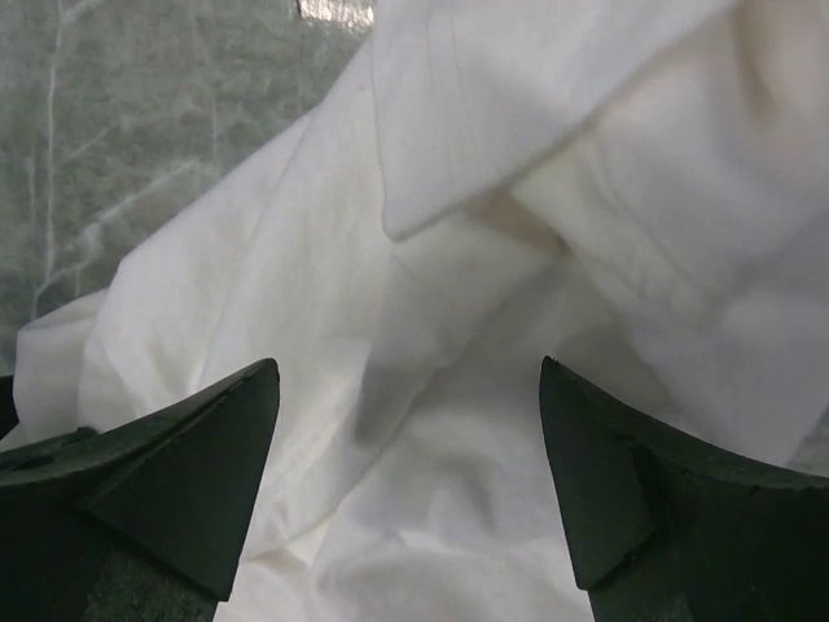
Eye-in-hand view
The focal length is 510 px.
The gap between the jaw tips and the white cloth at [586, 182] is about 73 millimeters.
